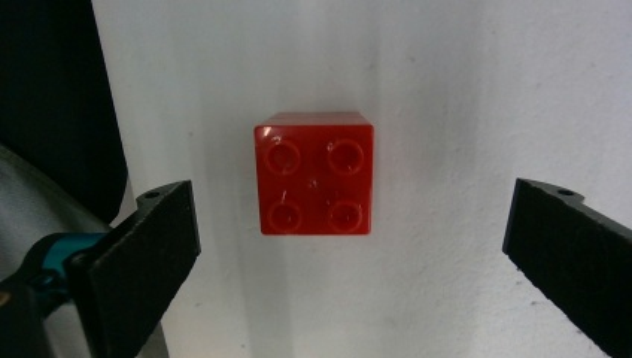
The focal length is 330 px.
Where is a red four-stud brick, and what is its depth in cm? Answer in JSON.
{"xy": [313, 175], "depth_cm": 8.6}
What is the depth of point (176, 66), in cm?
11.6
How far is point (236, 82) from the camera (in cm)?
11.8
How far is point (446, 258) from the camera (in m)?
0.138
